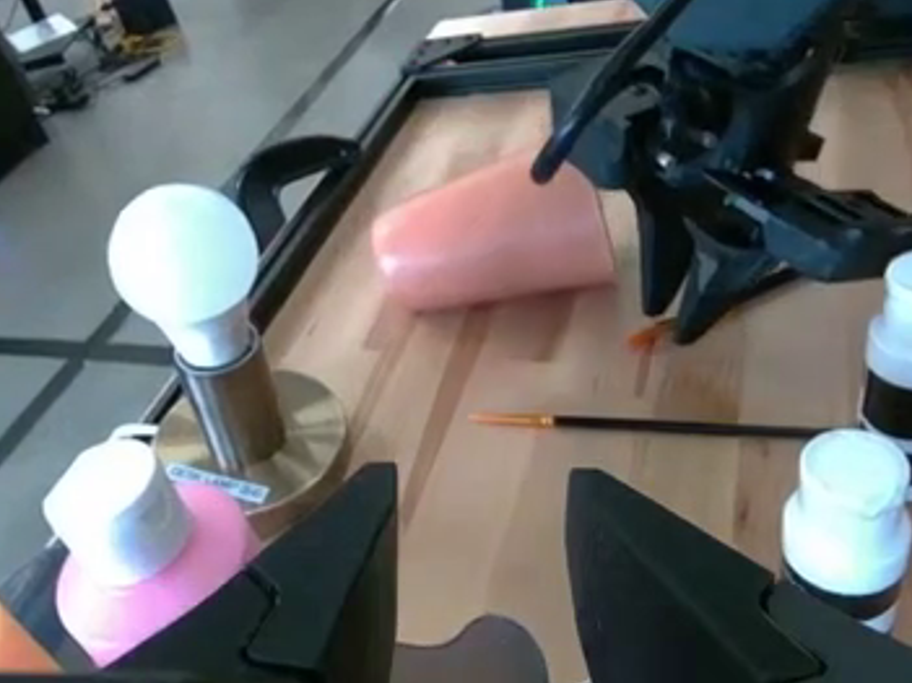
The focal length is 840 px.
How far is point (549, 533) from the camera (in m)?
0.36
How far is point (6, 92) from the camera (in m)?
3.26
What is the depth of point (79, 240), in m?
2.69
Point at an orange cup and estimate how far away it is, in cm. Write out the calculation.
Location: (494, 237)
Opposite edges: (372, 249), (598, 213)
Span in pixels = sqrt((598 - 372)^2 + (249 - 213)^2) = 229 px
Actual span: about 12.7 cm
Distance = focal length * actual span / span in pixels = 840 * 12.7 / 229 = 46.6 cm
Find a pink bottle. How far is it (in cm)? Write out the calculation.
Location: (159, 538)
Opposite edges: (58, 584), (202, 486)
Span in pixels = sqrt((202 - 58)^2 + (584 - 486)^2) = 174 px
Actual span: about 4.2 cm
Distance = focal length * actual span / span in pixels = 840 * 4.2 / 174 = 20.3 cm
